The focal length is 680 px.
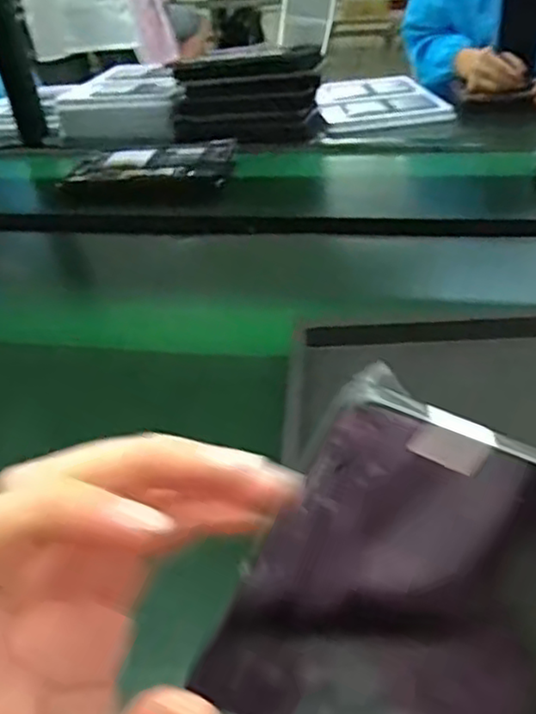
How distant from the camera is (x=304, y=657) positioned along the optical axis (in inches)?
20.57

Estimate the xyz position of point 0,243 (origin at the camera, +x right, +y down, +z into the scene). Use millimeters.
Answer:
(-520, -220, 1363)

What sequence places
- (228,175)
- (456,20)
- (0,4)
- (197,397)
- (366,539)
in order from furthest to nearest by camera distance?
(456,20)
(0,4)
(228,175)
(197,397)
(366,539)

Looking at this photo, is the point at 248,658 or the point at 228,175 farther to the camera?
the point at 228,175

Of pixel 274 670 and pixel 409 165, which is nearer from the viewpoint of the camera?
pixel 274 670

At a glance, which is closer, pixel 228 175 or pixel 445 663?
pixel 445 663

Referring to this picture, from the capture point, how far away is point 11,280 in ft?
4.672

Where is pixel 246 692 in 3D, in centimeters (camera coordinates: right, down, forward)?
(-1.6, 25.8, 51.7)

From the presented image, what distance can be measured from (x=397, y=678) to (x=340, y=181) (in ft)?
3.209

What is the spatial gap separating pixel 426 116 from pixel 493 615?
3.609 ft

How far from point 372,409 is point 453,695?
442 millimetres

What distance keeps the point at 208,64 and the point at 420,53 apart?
0.565m

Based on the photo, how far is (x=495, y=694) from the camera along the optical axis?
1.744 ft

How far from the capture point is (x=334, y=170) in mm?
1299

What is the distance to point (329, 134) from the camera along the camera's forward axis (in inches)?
53.35

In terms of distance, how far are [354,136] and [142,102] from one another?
0.452 m

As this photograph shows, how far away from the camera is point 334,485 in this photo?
0.499m

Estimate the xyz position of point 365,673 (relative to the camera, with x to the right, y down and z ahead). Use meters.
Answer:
(0.076, 0.249, 0.525)

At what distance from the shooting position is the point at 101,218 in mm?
1259

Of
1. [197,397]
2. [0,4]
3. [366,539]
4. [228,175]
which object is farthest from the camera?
[0,4]

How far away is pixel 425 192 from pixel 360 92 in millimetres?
415

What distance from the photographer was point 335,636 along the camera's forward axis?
52.0 cm

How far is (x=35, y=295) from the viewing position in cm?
146.7
